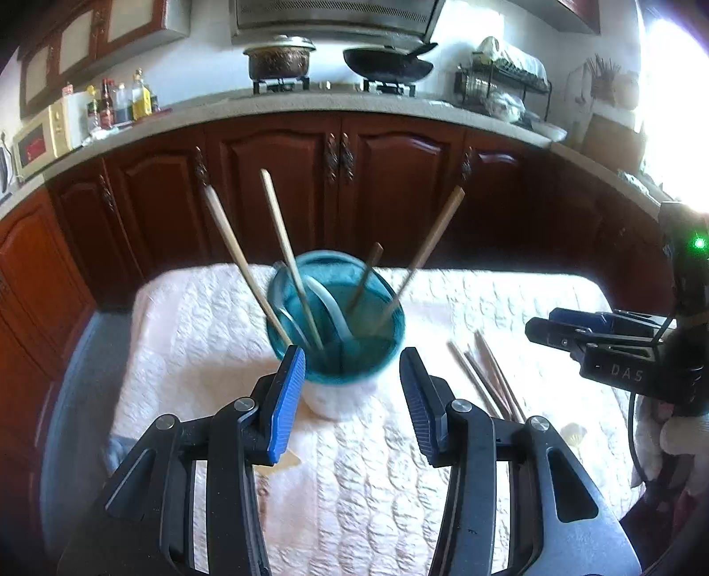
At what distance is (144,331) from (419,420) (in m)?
0.39

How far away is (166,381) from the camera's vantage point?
0.28 m

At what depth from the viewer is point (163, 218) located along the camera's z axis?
29.33 inches

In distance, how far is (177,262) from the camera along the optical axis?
0.87 m

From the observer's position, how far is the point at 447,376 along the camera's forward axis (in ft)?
1.06

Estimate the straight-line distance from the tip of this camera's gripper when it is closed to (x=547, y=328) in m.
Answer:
0.14

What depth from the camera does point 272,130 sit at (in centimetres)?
65.1

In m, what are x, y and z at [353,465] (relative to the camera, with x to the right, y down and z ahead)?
(0.004, 0.179, 0.239)

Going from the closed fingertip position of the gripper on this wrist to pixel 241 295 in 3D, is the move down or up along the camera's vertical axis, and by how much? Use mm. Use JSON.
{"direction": "up", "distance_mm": 28}

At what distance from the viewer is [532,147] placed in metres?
0.75

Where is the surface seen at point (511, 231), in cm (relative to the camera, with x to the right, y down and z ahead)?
(68.9, -25.2, 100.5)

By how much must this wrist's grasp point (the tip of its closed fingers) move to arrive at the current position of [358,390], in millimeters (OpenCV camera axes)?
(7, 47, 83)

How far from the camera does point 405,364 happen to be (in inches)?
4.34

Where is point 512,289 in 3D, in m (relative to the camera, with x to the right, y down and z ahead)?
(0.266, -0.001, 0.391)

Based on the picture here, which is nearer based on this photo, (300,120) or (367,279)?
(367,279)

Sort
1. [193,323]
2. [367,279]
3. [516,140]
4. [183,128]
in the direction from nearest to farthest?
[367,279]
[193,323]
[183,128]
[516,140]

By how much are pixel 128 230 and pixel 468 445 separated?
3.620 ft

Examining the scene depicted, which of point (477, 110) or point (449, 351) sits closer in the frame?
point (449, 351)

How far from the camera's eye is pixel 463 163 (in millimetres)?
788

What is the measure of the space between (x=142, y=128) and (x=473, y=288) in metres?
0.94

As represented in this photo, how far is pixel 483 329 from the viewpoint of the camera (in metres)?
0.38

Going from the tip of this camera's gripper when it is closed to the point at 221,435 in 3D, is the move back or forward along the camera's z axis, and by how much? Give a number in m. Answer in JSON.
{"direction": "back", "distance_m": 0.066}

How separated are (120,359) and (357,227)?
1.11 metres

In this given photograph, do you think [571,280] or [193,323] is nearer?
[193,323]

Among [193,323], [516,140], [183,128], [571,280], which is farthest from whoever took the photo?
[516,140]

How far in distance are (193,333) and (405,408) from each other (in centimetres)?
28.7

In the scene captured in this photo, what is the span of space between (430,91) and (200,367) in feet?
4.78
